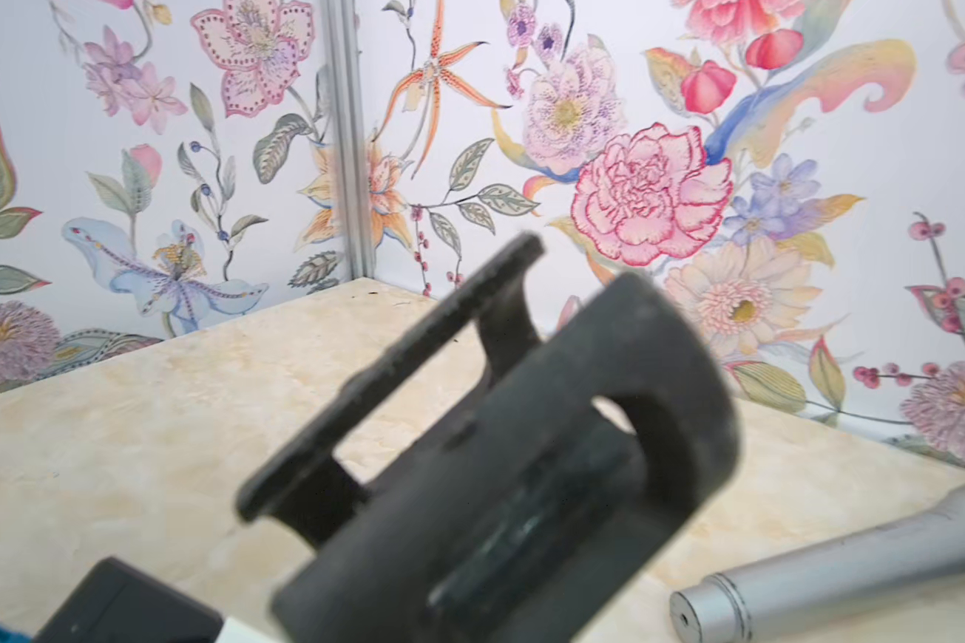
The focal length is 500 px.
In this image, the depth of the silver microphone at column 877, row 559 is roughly 264 mm.
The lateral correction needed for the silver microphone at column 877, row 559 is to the right.
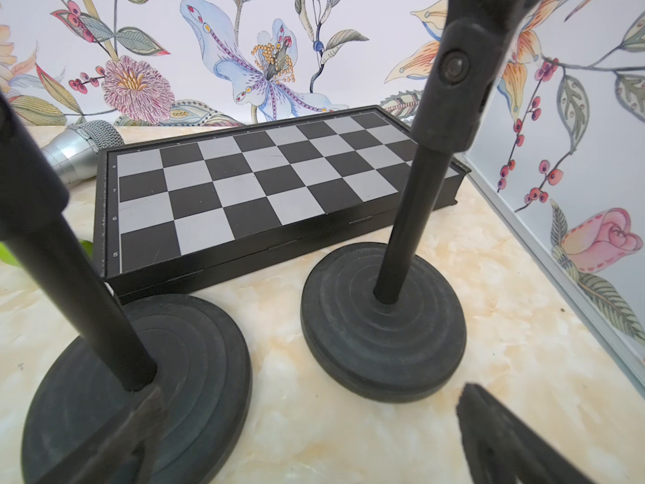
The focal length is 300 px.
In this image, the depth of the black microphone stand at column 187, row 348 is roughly 179 mm.
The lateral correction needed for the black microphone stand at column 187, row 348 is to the left.
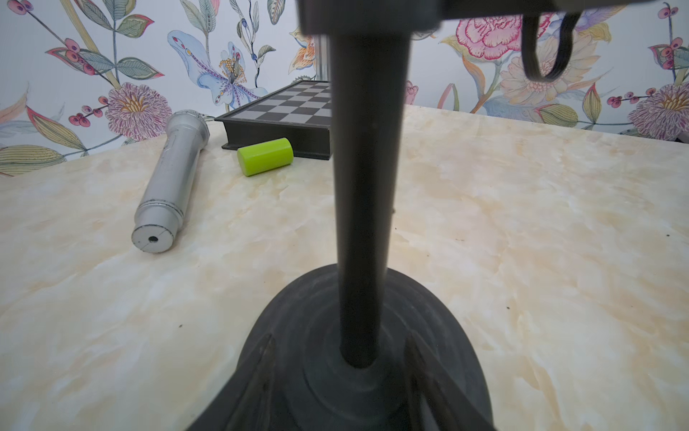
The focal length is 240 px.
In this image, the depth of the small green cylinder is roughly 271 mm.
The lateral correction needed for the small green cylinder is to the left.
